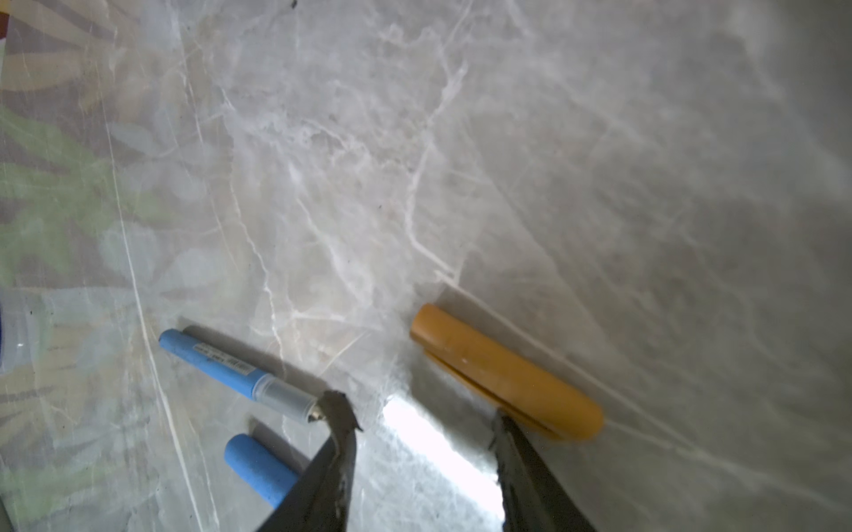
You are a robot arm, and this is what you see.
Input: After a horizontal flip of the picture, would the blue pen at column 231, row 364 sit further to the left or right than the brown pen cap at column 502, row 373?
Output: Right.
Input: If someone wants to set a spoon beside the blue pen at column 231, row 364 on the same side as the gripper, which side, right or left, in the camera's view should they use?
Output: Right.
Input: Would the lens need a longer focus distance for the brown pen cap at column 502, row 373 than for the blue pen at column 231, row 364?
Output: No.
Input: Does the brown pen cap at column 502, row 373 miss out on being the less distant of it and the blue pen at column 231, row 364 from the lens?
Output: No.
